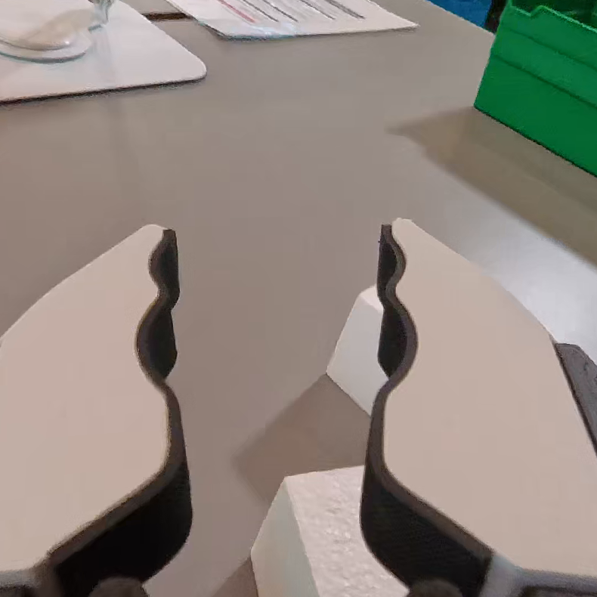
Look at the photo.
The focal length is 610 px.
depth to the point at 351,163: 431 mm
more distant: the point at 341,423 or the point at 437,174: The point at 437,174
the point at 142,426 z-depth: 79 mm
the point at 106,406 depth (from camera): 81 mm
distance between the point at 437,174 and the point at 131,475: 414 mm
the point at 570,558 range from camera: 65 mm
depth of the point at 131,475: 72 mm
